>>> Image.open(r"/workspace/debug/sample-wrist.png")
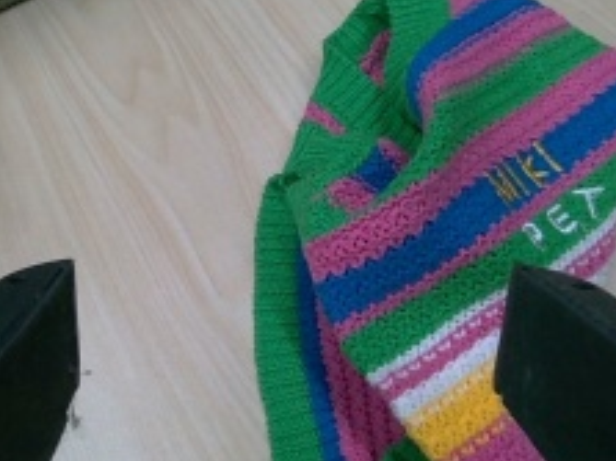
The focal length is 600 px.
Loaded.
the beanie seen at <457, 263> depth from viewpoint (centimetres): 18.9
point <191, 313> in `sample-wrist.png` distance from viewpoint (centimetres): 22.7
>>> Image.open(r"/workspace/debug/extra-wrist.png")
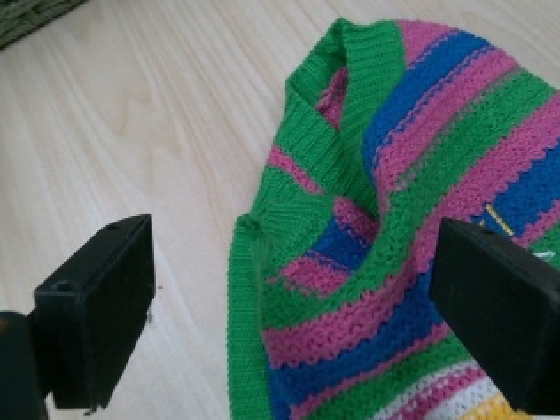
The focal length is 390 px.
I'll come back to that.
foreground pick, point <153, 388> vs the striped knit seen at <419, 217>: striped knit seen at <419, 217>
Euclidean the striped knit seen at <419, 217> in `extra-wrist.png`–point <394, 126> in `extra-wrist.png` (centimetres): 3.1
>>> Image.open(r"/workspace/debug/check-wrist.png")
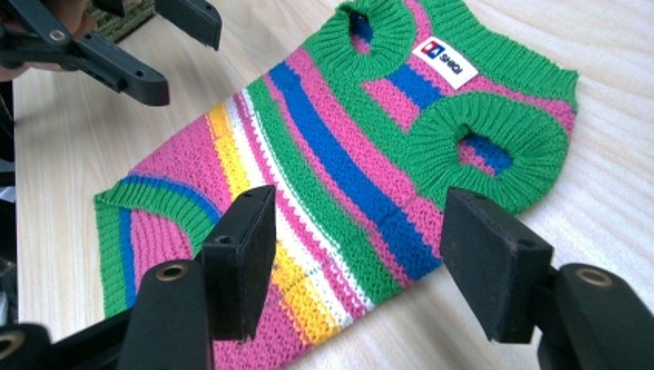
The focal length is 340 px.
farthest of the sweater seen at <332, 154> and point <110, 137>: point <110, 137>
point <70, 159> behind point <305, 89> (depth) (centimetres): 7.6
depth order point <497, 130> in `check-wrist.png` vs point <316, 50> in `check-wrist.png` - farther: point <316, 50> in `check-wrist.png`
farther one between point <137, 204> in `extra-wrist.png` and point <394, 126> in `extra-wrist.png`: point <137, 204> in `extra-wrist.png`
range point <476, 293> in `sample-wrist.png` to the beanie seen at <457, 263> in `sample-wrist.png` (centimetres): 1.3
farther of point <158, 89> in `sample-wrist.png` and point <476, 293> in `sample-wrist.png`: point <158, 89> in `sample-wrist.png`
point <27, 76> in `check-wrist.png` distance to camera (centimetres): 36.5
